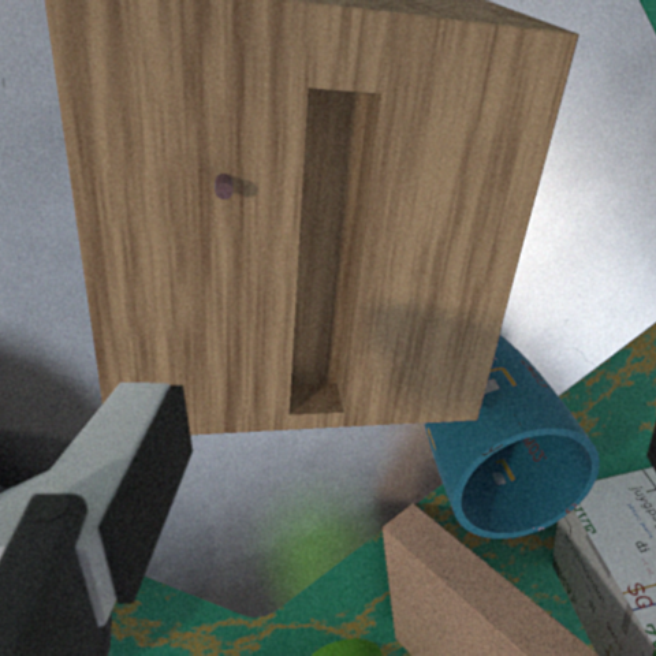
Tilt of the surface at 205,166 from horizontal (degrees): 0
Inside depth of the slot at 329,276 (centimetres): 1.5
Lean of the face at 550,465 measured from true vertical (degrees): 1
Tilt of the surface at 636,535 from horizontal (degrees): 90
